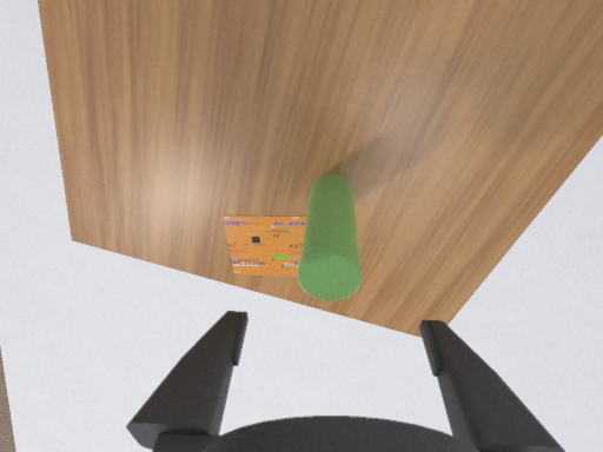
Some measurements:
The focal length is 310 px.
Q1. how far ahead along the gripper direction is the card located at 265,244
Options: 10.0cm | 4.9cm
A1. 10.0cm

Q2. How far do I need to slide sideways to line up with the card located at 265,244?
Options: right by 4.4cm | left by 4.4cm
A2. left by 4.4cm

Q3. Is the point at 190,106 left or right of the gripper, and by how much?
Options: left by 8.4cm | right by 8.4cm
A3. left by 8.4cm

Q4. how far are the fingertips from the point at 340,246?
Options: 1.6cm | 3.0cm | 0.9cm
A4. 3.0cm

Q5. Project the fingertip-to-cylinder located at 330,241 vector onto the approach axis: how long is it?
Options: 11.5cm | 5.6cm | 1.3cm | 2.7cm
A5. 2.7cm

Q6. How far would my fingertips travel in a straight line to get to the point at 508,174?
Options: 8.1cm | 47.8cm | 26.5cm | 14.7cm
A6. 14.7cm

